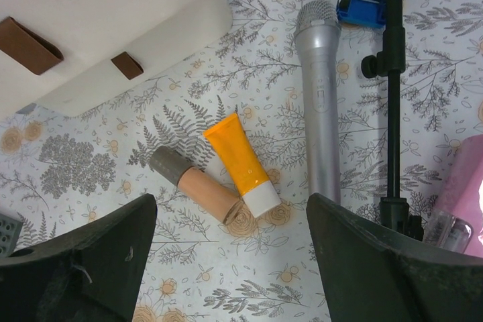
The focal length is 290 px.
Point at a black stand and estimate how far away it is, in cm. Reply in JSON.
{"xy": [391, 100], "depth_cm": 26.1}
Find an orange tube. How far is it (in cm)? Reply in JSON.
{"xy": [241, 162], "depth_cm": 31.6}
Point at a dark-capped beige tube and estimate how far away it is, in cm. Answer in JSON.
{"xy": [197, 184], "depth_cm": 31.4}
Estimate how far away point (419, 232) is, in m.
0.255
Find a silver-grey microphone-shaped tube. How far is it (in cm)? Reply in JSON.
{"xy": [318, 100], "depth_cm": 28.8}
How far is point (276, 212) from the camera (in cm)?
31.7
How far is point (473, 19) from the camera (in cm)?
29.9
